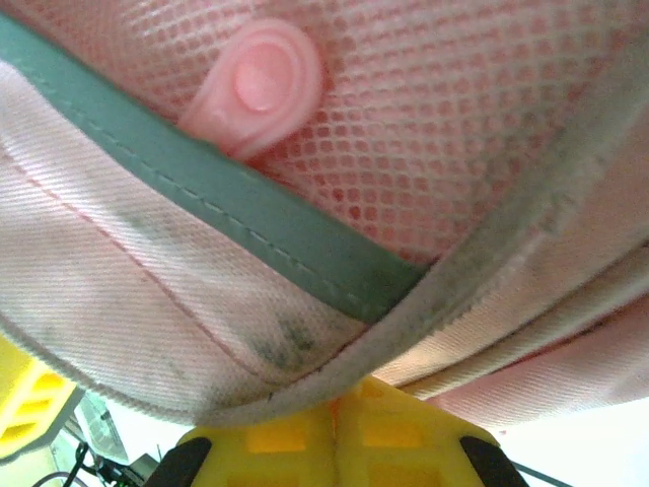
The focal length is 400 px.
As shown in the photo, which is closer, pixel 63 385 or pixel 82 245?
pixel 82 245

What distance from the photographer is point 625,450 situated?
15.4cm

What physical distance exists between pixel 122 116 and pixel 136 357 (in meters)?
0.044

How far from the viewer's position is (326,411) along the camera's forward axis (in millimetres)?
71

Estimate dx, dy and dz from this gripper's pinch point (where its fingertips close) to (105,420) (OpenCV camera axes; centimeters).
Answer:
(-21.7, 13.5, 29.7)

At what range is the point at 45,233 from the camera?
0.078m

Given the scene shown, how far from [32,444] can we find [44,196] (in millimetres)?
107

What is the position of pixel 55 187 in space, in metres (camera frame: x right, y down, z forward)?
(-0.052, -0.012, 0.076)

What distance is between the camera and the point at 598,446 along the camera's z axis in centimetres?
15.9

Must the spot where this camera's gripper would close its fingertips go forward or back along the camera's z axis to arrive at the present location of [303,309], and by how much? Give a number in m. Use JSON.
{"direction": "back", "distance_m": 0.024}

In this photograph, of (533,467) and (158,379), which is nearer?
(158,379)

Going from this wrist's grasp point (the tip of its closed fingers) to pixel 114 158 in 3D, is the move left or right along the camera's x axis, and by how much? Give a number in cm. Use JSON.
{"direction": "left", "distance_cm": 3.9}

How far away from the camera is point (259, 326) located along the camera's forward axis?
7.2 centimetres

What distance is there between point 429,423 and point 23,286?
0.081 meters

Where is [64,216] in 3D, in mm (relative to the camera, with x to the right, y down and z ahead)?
(-51, -6, 77)

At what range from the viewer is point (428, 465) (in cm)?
5.7

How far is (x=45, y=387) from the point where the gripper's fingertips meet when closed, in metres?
0.099

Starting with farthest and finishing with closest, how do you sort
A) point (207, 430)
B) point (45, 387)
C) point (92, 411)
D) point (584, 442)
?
point (92, 411)
point (584, 442)
point (45, 387)
point (207, 430)

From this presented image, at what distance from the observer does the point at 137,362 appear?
0.246 feet

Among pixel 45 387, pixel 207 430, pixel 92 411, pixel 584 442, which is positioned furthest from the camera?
pixel 92 411

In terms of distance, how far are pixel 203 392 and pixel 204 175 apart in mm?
39

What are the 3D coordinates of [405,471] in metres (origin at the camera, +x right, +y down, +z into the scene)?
(0.012, 0.032, 0.058)

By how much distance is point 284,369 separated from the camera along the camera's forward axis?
0.071 m

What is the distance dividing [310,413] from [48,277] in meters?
0.058

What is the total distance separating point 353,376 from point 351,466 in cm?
1.3

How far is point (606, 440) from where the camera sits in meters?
0.156
